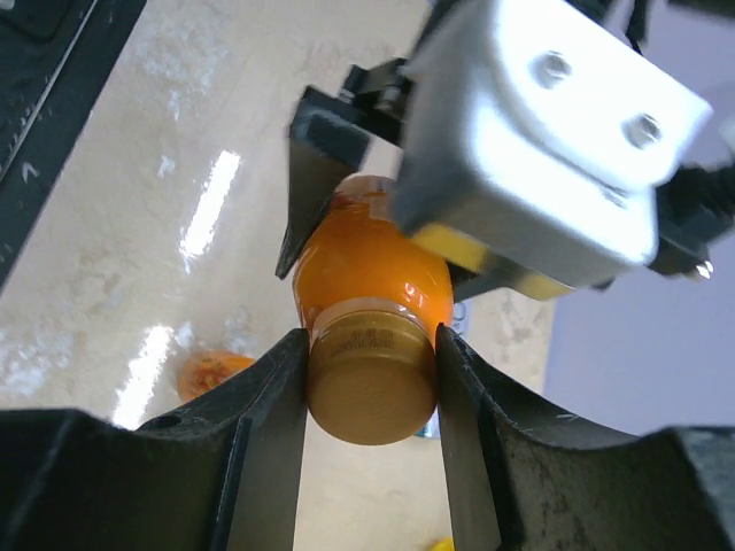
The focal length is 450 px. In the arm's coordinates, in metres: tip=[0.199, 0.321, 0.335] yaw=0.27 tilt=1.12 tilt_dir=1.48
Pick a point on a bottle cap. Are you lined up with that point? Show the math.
Bottle cap: pixel (371, 390)
Going straight down, the gripper lands at: (372, 336)
Offset right in the picture ≈ -0.011 m
Offset up in the picture ≈ -0.016 m
Picture right, in the arm's axes = (cos(yaw), sin(yaw)) = (cos(0.27), sin(0.27)) = (0.964, 0.267)
Picture up, in the arm's axes = (-sin(yaw), cos(yaw)) = (-0.267, 0.964)
Move = offset right × picture right + offset up × picture up = -0.011 × (0.964, 0.267) + (-0.016) × (-0.267, 0.964) = (-0.006, -0.018) m
Target = tip + move = (0.199, 0.321) + (-0.006, -0.018) = (0.193, 0.303) m
Length of the move = √((-0.006)² + (-0.018)²) = 0.019 m
Lined up (within 0.02 m)? 0.019 < 0.02, so yes
